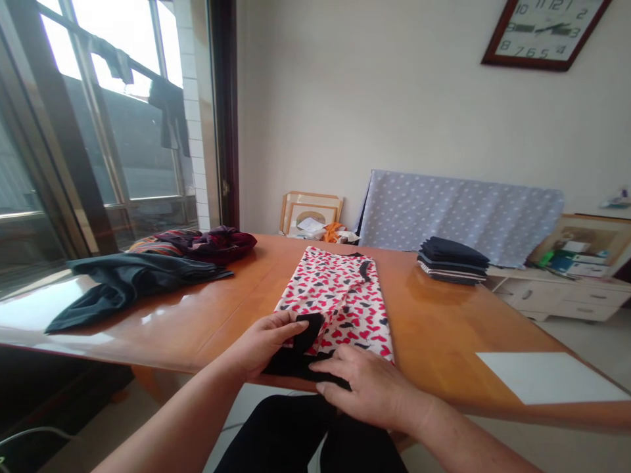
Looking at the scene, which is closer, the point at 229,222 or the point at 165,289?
the point at 165,289

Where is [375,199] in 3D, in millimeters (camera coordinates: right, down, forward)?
(413, -333, 1420)

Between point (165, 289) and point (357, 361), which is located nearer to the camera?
point (357, 361)

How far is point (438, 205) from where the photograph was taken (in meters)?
1.455

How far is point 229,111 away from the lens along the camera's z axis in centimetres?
132.1

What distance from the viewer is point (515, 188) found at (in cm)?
136.6

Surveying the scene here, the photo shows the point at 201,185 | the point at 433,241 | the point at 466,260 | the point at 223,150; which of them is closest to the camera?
the point at 466,260

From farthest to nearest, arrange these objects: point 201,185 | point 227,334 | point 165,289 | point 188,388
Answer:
point 201,185
point 165,289
point 227,334
point 188,388

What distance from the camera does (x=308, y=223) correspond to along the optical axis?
172.4cm

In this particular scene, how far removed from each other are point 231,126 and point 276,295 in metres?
1.447

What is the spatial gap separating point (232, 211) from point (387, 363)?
5.347ft

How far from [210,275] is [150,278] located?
0.135m

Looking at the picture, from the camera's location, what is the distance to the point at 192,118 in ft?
4.507

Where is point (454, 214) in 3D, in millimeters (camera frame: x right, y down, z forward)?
(1011, -208, 1477)

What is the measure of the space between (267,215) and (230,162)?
0.592 metres

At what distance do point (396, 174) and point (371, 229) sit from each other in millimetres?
511

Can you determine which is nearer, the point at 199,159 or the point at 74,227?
the point at 74,227

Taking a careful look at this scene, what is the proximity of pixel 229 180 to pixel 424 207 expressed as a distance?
1394 mm

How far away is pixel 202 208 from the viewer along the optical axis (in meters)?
1.680

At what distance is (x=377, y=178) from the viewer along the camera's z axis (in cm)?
135.4

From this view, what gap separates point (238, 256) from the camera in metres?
0.789

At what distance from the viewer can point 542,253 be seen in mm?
1647

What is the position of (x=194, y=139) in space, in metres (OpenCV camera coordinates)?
(-0.778, -0.832, 1.435)
